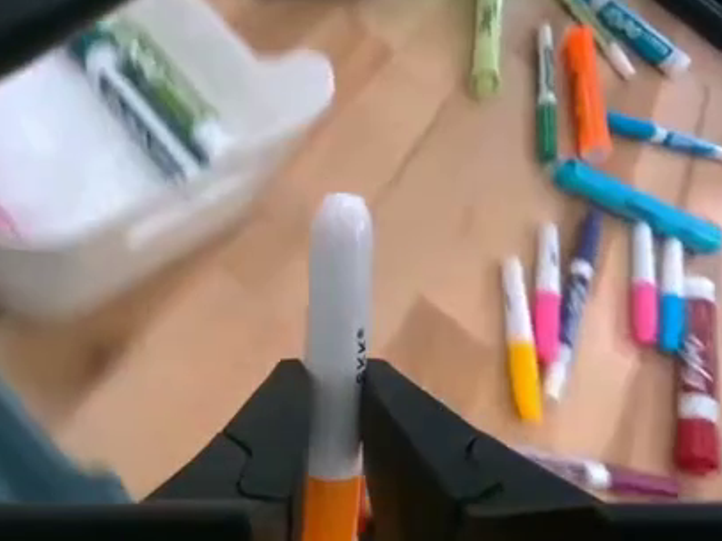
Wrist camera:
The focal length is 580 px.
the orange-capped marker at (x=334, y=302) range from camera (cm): 9.7
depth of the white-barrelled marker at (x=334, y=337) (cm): 9.7
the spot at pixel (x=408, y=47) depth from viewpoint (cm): 37.5
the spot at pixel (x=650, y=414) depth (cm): 31.7
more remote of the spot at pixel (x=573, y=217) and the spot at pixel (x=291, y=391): spot at pixel (x=573, y=217)
